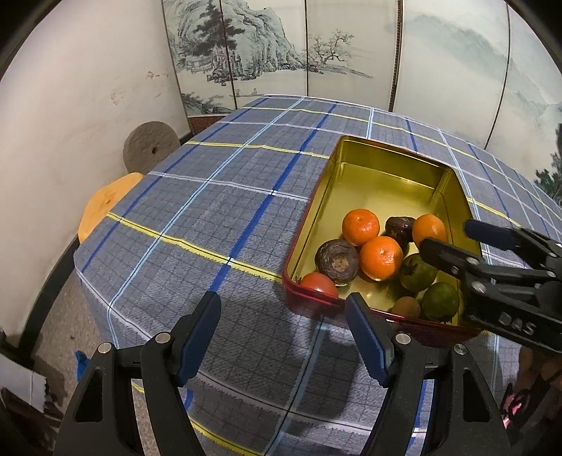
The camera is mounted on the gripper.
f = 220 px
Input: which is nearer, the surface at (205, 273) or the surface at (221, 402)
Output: surface at (221, 402)
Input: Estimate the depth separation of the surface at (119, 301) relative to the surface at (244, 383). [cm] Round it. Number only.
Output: 5
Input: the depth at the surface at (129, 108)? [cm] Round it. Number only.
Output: 99
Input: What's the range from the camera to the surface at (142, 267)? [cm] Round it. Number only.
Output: 21
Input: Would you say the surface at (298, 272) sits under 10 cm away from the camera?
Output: No.
